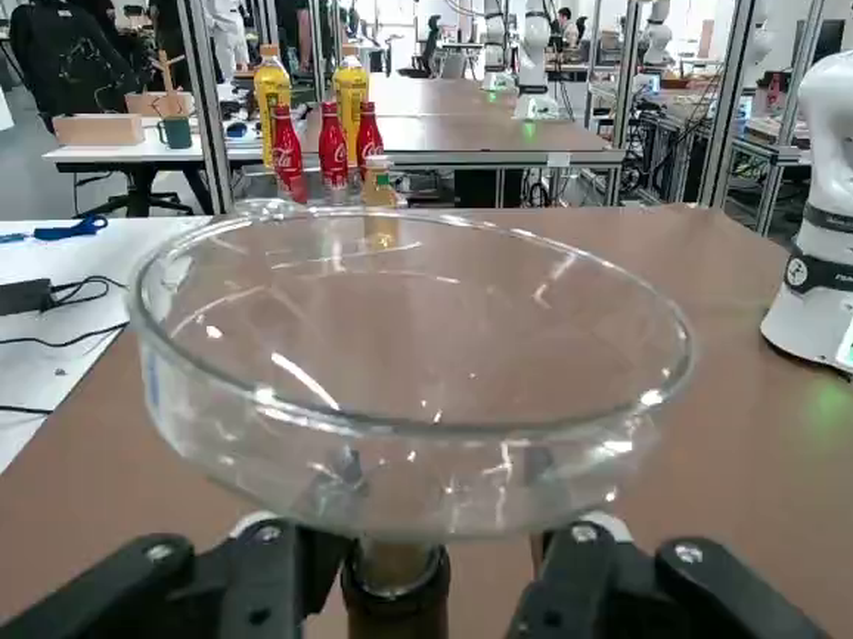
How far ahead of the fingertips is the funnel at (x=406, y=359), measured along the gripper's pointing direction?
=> About 4.3 centimeters
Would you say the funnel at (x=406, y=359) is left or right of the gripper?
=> Left
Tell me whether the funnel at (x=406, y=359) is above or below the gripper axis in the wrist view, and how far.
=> Up by 2.3 centimeters
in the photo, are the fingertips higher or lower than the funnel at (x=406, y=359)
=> Lower
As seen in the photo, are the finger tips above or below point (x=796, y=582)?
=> Above
